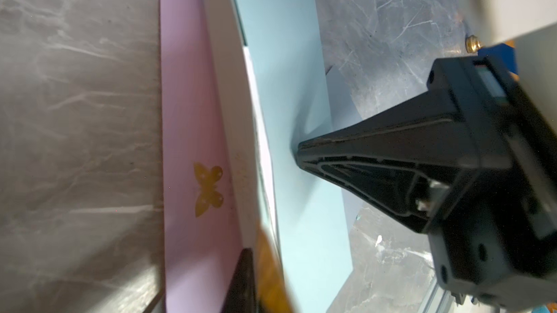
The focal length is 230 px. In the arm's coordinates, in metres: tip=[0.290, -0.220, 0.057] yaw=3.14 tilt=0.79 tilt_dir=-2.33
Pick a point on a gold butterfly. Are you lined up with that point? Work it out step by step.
Gold butterfly: at (208, 178)
Going straight down, the gripper lands at: (217, 232)
Gap right in the image ≈ -0.006 m
Gap up in the image ≈ 0.029 m
Image right, in the arm's axes = (cos(yaw), sin(yaw)) = (cos(3.14), sin(3.14)) = (-1.000, 0.002)
Image up, in the arm's axes = (-sin(yaw), cos(yaw)) = (-0.002, -1.000)
Move = gap right · image right + gap up · image up = -0.006 · (-1.000, 0.002) + 0.029 · (-0.002, -1.000) = (0.006, -0.029) m
New position = tip + move = (0.290, -0.220) + (0.006, -0.029) = (0.296, -0.249) m
Length of the move = √(0.006² + (-0.029)²) = 0.030 m
Lined up (within 0.02 m)? 0.030 ≥ 0.02, so no
